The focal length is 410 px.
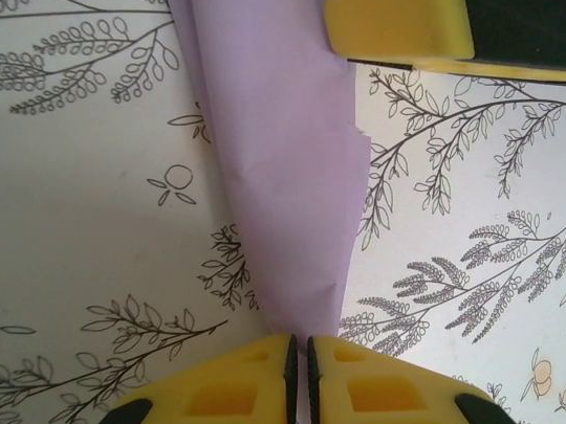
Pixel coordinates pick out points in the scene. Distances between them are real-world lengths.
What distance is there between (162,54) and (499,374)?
0.473ft

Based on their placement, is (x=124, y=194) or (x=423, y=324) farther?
(x=423, y=324)

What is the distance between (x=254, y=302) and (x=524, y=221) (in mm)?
99

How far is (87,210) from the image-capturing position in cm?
8.5

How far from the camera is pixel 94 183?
0.09 m

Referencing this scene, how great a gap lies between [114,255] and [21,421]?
3.7 cm

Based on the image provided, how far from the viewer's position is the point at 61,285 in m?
0.09

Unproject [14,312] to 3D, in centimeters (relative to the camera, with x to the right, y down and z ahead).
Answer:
(-5.3, 2.0, 8.2)

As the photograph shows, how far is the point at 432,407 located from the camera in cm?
5.9

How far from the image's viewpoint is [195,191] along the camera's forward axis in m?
0.09

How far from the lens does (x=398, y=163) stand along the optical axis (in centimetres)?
11.5

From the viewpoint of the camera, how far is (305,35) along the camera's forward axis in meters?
0.10

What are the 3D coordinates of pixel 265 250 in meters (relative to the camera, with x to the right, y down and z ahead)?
(-0.004, 0.009, 0.099)

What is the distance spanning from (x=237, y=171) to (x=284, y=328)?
0.04 metres

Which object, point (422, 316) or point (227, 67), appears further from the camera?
point (422, 316)

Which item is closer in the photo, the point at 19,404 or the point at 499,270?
the point at 19,404

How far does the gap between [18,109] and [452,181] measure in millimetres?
113

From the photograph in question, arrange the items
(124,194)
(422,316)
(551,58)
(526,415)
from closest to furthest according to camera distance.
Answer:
(551,58)
(124,194)
(422,316)
(526,415)

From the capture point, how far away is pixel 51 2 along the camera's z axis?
0.08m

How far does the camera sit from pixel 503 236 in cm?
13.4

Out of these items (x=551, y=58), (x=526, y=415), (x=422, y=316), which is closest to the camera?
(x=551, y=58)

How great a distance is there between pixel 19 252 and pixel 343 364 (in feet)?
0.22

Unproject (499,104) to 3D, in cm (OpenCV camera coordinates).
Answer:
(7.0, -3.5, 12.9)
